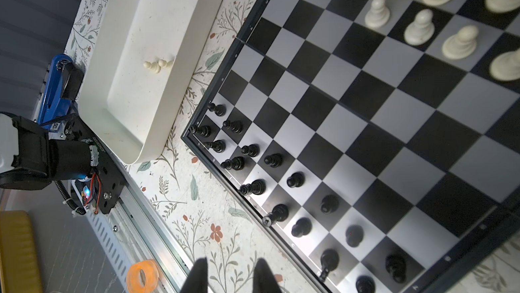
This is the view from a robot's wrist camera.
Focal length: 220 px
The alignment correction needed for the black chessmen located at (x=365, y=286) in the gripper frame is 0.098 m right and 0.071 m down.
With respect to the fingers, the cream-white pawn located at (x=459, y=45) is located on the right.
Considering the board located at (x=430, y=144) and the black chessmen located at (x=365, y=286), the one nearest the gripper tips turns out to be the black chessmen.
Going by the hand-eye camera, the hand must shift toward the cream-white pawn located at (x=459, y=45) up.
